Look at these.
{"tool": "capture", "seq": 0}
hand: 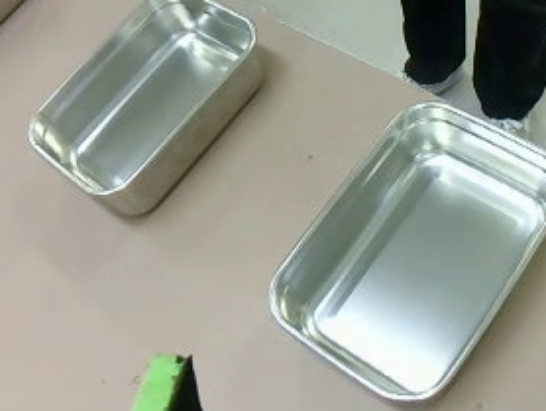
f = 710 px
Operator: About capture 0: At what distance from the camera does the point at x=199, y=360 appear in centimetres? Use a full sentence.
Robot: The distance from the camera to the point at x=199, y=360 comes out to 49.1 cm.
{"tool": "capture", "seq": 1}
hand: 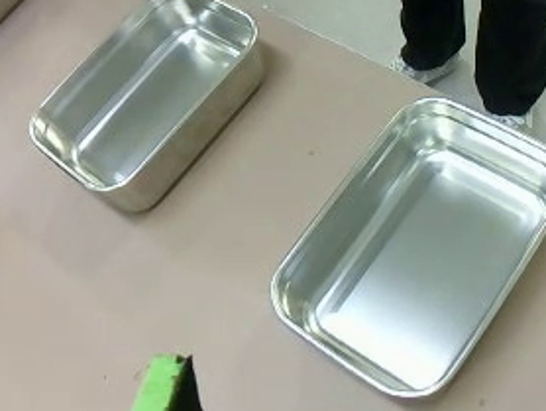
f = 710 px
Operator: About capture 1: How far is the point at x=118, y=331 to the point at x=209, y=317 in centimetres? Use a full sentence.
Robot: The distance of the point at x=118, y=331 from the point at x=209, y=317 is about 7.3 cm.
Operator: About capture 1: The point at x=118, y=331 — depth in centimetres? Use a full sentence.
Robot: In camera coordinates, the point at x=118, y=331 has a depth of 51.8 cm.
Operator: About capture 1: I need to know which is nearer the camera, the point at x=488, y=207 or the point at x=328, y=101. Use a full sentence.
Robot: The point at x=488, y=207 and the point at x=328, y=101 differ in depth, and the closer of them is the point at x=488, y=207.
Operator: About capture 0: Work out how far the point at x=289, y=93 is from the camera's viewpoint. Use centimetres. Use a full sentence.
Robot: The point at x=289, y=93 lies at roughly 57.5 cm from the camera.
